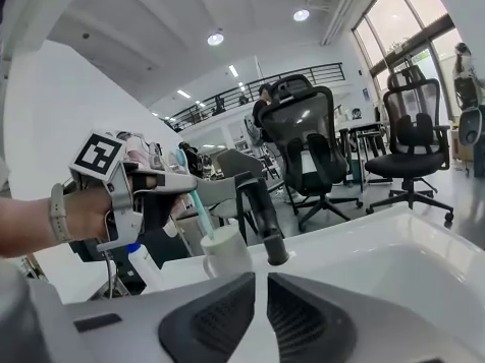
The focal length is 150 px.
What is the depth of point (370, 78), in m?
3.343
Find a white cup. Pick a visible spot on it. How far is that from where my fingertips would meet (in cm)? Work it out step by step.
Where the fingertips would meet: pixel (253, 271), depth ≈ 10.7 cm
White cup: pixel (226, 252), depth ≈ 26.3 cm
Ahead = object depth - fingertip depth = 26.3 - 10.7 = 15.6 cm
Right of the fingertips ≈ -5.7 cm
Down from the fingertips ≈ 4.3 cm
Distance = √(ahead² + right² + down²) = √(15.6² + (-5.7)² + 4.3²) = 17.2 cm
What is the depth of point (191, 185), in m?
0.245
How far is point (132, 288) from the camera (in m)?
0.875
